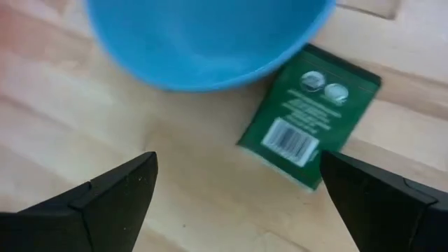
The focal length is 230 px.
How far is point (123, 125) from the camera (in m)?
0.205
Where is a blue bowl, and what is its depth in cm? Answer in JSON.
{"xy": [210, 35], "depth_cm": 18.5}
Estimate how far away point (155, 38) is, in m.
0.174
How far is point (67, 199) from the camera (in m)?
0.062
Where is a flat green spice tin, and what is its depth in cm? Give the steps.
Pixel: (310, 126)
Edge pixels: (275, 166), (341, 58)
Size in pixels = √((341 − 275)² + (166 − 58)²) = 127 px
Real size ≈ 7.9 cm
Depth = focal length × real size ÷ size in pixels = 230 × 7.9 ÷ 127 = 14.3 cm
